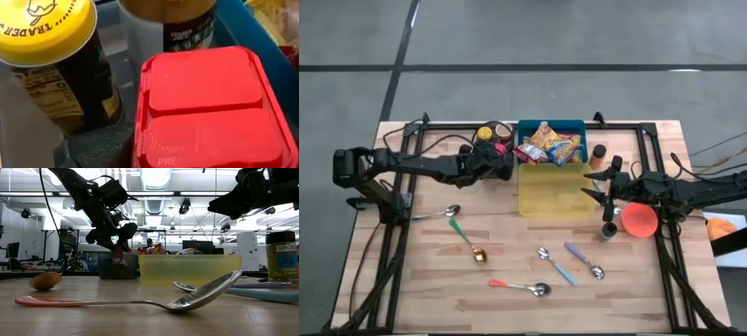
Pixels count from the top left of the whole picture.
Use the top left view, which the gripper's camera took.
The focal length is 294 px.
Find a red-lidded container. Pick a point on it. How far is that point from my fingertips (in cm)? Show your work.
Where the fingertips would meet: at (205, 132), depth ≈ 11.0 cm
Red-lidded container: at (212, 119), depth ≈ 8.6 cm
Forward = object depth - fingertip depth = 8.6 - 11.0 = -2.4 cm
Right of the fingertips ≈ 0.0 cm
Down from the fingertips ≈ -0.8 cm
Distance = sqrt(forward^2 + right^2 + down^2) = sqrt((-2.4)^2 + 0.0^2 + (-0.8)^2) = 2.5 cm
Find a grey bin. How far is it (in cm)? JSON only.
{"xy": [23, 133], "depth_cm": 21.0}
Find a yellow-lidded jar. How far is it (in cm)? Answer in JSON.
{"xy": [36, 2], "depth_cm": 12.5}
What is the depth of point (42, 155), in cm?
20.2
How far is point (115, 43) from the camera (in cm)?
25.0
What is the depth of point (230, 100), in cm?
9.0
